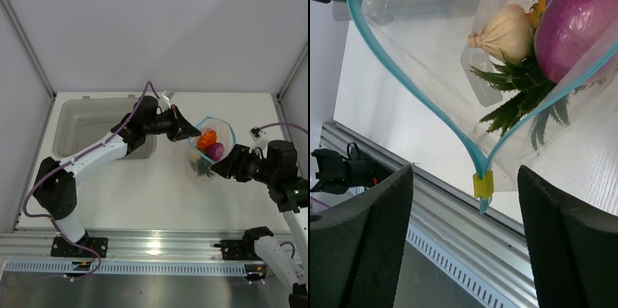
Along where the gripper points, the separation between its tips and the purple onion at (581, 19) is 0.11 m.
Lining my fingers up with the purple onion at (581, 19) takes a sideways move of 0.08 m to the right.
